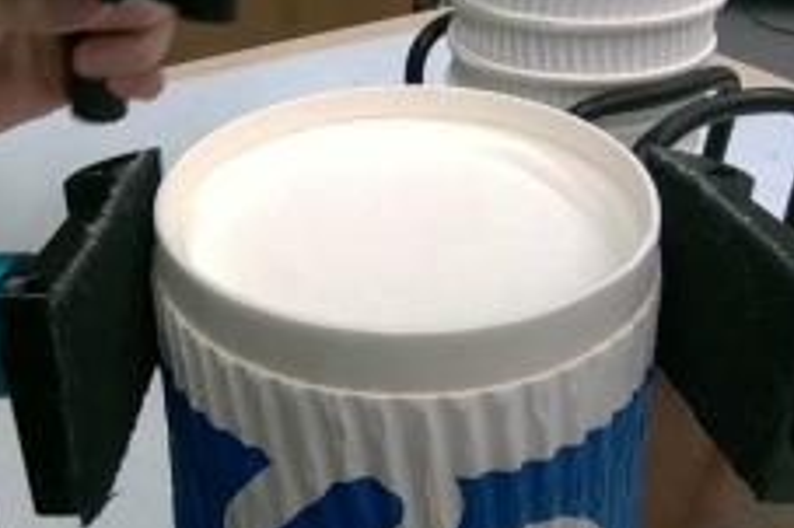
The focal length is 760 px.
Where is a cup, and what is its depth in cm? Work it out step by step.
Pixel: (407, 229)
Endpoints: (166, 375), (648, 375)
Size in the image = 648 − 166 = 482 px
Actual size ≈ 5.5 cm
Depth = focal length × actual size / size in the image = 760 × 5.5 / 482 = 8.7 cm
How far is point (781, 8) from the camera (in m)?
2.558
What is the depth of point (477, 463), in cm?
7.6
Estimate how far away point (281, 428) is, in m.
0.077
